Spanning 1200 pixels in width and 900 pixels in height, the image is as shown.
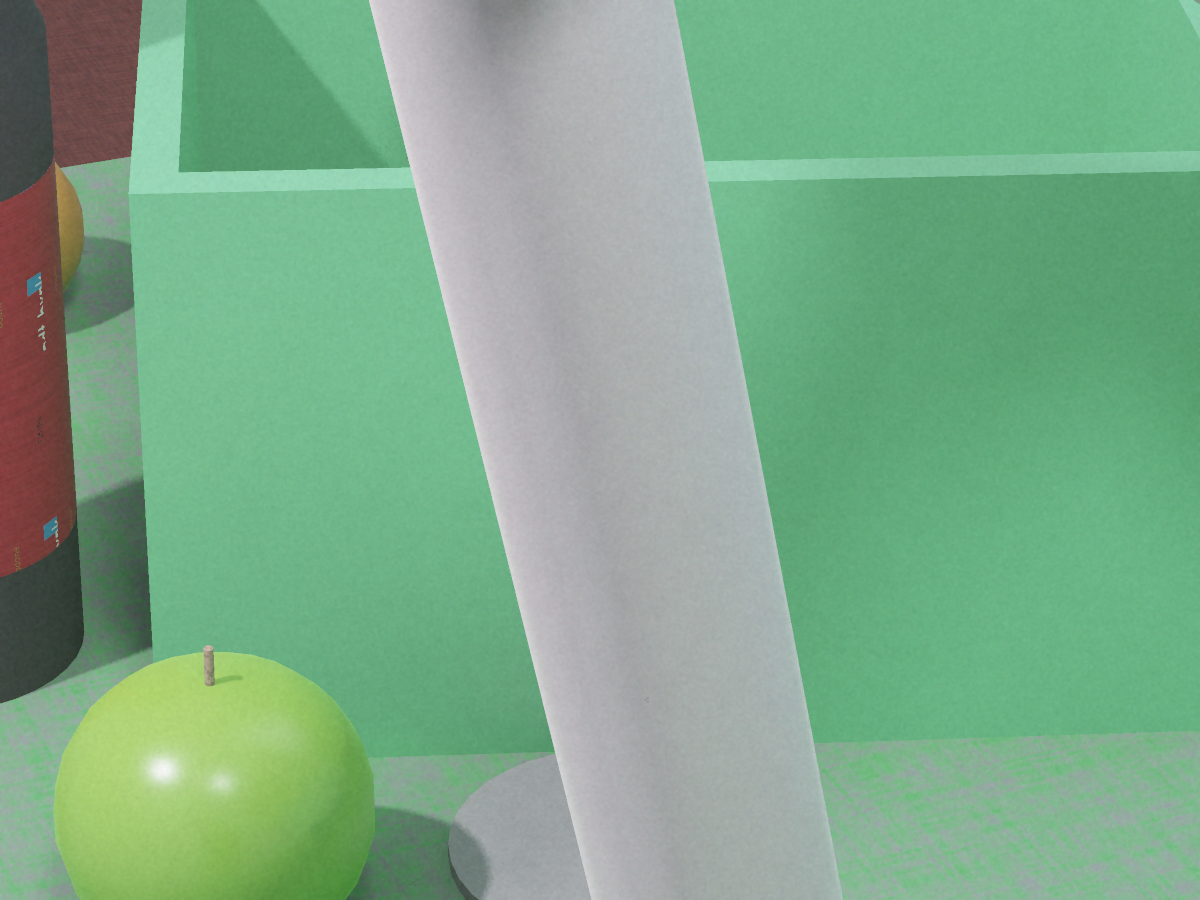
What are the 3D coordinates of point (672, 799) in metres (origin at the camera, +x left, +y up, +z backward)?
(-0.012, -0.058, -0.626)

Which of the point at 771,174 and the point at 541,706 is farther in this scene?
the point at 541,706

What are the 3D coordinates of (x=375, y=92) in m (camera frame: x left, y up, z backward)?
(0.067, 0.107, -1.137)

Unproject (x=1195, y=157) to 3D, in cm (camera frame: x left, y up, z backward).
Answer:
(-15.2, 7.5, -96.8)

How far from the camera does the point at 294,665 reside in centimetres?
101.2

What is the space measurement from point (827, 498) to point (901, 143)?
0.637 ft

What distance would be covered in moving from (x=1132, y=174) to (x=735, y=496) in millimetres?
387

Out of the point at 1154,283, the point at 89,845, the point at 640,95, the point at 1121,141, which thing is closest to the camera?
the point at 640,95

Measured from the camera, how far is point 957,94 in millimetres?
1152

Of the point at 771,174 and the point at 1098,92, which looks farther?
the point at 1098,92

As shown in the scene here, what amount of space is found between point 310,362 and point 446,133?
424 mm

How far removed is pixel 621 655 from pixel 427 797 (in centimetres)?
41.3

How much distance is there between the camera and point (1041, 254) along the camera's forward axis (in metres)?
0.97

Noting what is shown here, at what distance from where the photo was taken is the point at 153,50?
1020 mm

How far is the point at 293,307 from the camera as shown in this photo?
0.96 meters

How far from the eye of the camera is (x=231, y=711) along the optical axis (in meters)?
0.92

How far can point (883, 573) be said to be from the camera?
1.01 metres

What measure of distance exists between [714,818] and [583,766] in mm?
23

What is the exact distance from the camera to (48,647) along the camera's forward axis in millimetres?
1054

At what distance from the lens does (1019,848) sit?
0.99m

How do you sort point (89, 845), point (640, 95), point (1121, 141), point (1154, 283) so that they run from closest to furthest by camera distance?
1. point (640, 95)
2. point (89, 845)
3. point (1154, 283)
4. point (1121, 141)

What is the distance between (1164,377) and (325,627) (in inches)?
9.07
